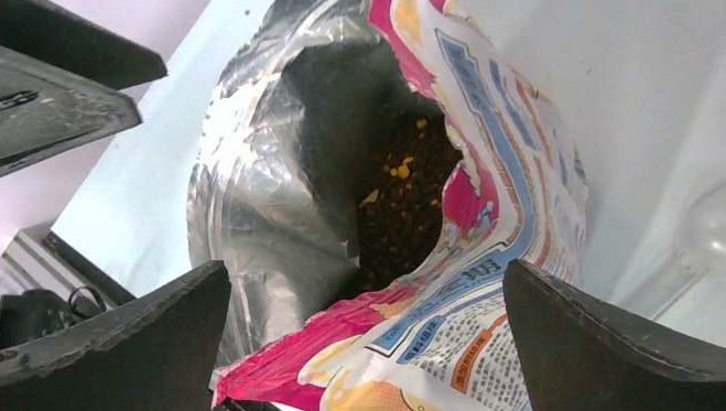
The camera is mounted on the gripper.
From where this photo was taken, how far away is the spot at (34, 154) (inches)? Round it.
7 inches
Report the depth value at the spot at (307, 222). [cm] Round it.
27 centimeters
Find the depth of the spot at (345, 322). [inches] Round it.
7 inches
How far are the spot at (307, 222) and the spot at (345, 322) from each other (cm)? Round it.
10 centimeters
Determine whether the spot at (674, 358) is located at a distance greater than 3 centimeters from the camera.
yes
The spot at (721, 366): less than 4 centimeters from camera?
no
